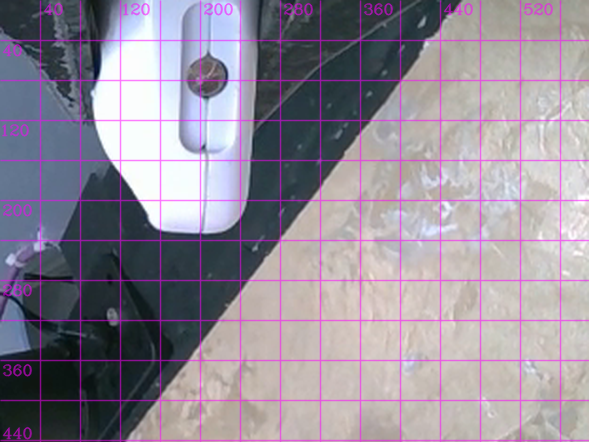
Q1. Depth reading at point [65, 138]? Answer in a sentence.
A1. By my estimate, point [65, 138] is 460 mm from the camera.

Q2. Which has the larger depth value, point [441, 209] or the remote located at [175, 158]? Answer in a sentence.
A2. When point [441, 209] and the remote located at [175, 158] are compared by camera distance, the farther is point [441, 209].

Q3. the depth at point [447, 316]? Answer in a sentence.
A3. By my estimate, point [447, 316] is 272 mm from the camera.

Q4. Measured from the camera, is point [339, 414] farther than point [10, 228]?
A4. no

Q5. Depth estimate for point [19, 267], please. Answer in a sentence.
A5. In this image, the depth of point [19, 267] is roughly 507 mm.

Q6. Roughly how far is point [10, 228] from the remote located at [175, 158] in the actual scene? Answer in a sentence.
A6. As the crow flies, point [10, 228] to the remote located at [175, 158] is 460 mm.

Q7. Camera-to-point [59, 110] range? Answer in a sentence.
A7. By my estimate, point [59, 110] is 463 mm from the camera.

